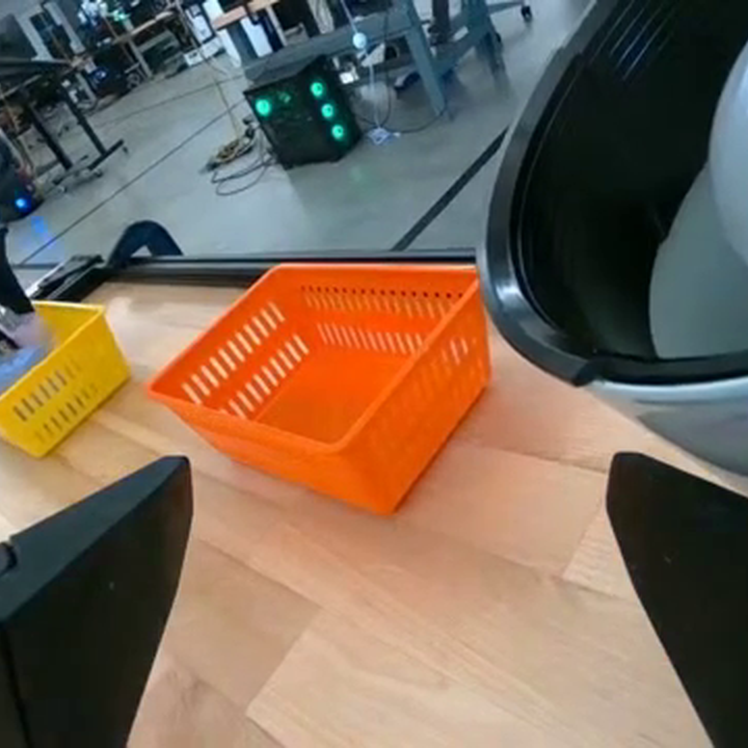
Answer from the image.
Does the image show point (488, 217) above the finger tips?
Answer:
Yes.
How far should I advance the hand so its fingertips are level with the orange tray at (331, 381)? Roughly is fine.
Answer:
Roughly 10 inches ahead of the tips.
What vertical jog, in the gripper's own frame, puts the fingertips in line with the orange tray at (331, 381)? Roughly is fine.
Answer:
Move 3 inches down.
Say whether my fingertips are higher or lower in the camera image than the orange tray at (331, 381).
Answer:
In the camera image, the fingertips appear lower than the orange tray at (331, 381).
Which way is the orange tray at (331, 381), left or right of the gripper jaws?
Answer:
My answer: left.
